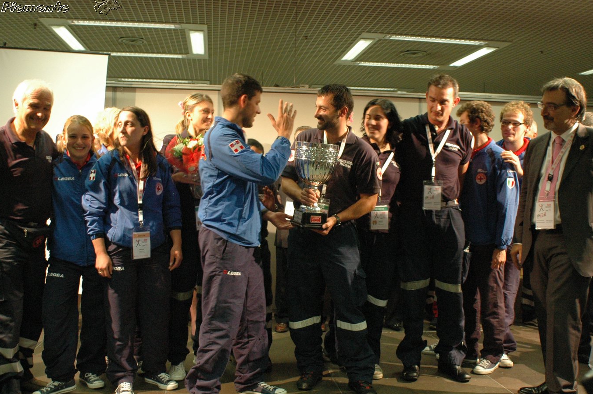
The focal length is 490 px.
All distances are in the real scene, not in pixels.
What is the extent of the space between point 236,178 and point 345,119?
2.45ft

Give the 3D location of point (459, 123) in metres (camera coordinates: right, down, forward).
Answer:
(1.04, -0.47, 3.14)

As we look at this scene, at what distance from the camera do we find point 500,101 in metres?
5.03

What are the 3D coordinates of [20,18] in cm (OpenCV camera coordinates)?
(-328, -212, 575)

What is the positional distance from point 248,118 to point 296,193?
1.75 ft

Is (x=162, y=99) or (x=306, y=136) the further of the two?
(x=162, y=99)

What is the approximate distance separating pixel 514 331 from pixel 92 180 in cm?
369

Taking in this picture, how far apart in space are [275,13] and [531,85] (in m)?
5.78

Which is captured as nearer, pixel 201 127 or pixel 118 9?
pixel 201 127

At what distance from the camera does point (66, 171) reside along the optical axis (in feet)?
8.84

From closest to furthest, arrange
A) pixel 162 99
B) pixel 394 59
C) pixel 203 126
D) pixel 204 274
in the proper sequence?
pixel 204 274, pixel 203 126, pixel 162 99, pixel 394 59

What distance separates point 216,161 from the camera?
2.48 metres

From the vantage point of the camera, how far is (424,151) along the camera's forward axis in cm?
302

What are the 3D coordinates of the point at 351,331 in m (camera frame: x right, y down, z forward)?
(0.31, 0.76, 2.74)

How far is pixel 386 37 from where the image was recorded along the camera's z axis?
645 cm

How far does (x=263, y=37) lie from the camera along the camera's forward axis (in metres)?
6.44

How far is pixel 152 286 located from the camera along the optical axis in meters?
2.70

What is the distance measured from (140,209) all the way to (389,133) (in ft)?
5.34

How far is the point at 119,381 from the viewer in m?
2.60

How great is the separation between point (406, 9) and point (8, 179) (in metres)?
4.51

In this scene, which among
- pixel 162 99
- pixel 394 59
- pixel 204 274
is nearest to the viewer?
pixel 204 274

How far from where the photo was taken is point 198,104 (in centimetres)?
306

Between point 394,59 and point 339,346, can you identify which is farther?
point 394,59
